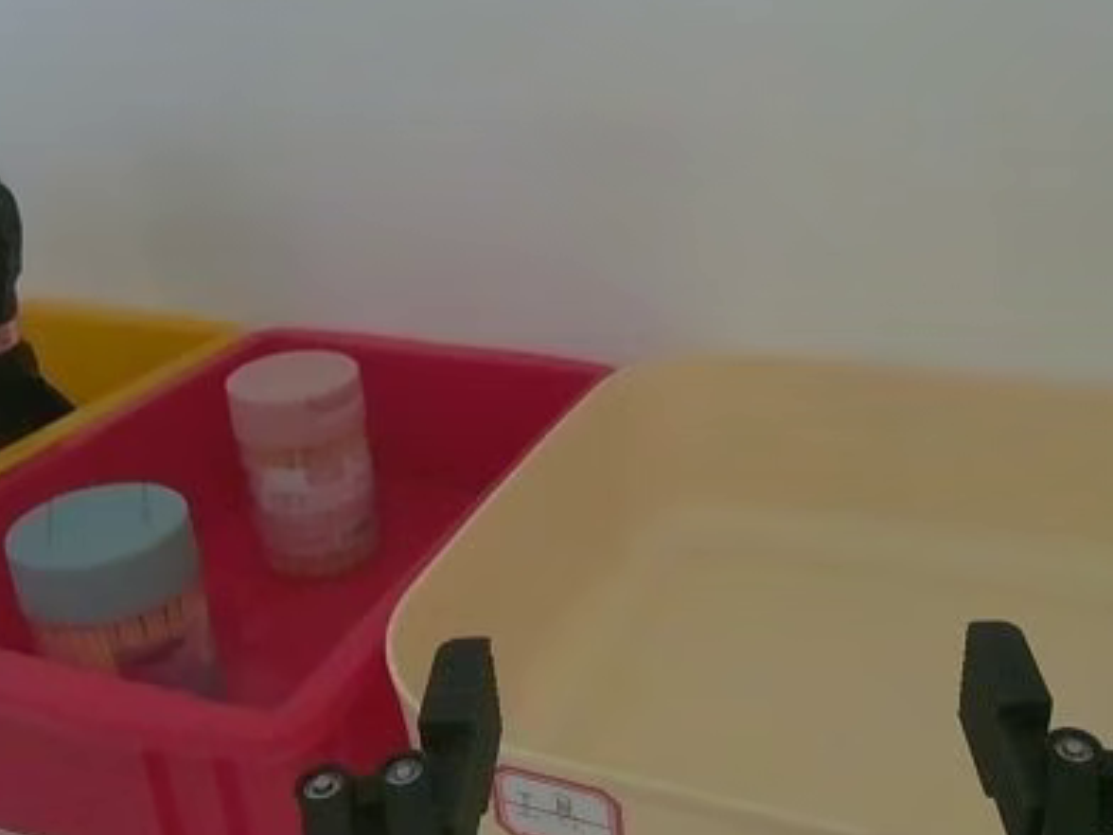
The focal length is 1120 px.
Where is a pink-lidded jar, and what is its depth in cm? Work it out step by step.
Pixel: (299, 399)
Edge pixels: (286, 352), (330, 572)
Size in the image = √((330 − 286)² + (572 − 352)²) = 224 px
Physical size ≈ 8.9 cm
Depth = focal length × physical size ÷ size in the image = 1120 × 8.9 ÷ 224 = 44.5 cm
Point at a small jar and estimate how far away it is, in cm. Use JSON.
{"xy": [103, 560], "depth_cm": 30.9}
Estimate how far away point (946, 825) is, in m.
0.334
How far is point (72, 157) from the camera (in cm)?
52.4
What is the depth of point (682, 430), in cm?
47.2
